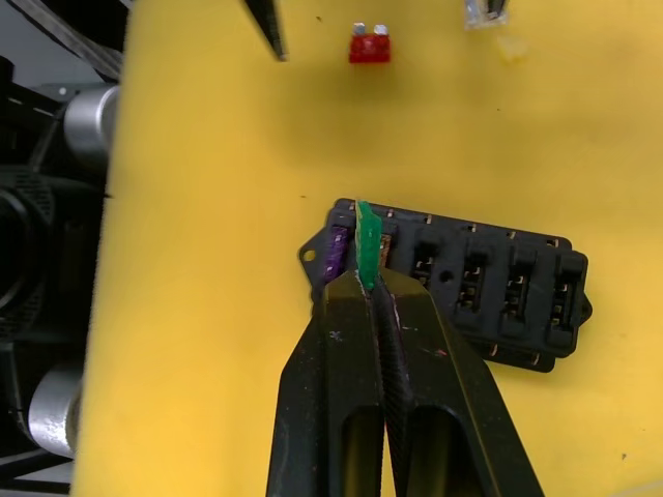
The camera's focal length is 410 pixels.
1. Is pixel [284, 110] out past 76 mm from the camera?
yes
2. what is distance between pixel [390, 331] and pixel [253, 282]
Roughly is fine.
around 103 mm
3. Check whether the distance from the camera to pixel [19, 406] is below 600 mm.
yes
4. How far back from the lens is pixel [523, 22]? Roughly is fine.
around 170 mm
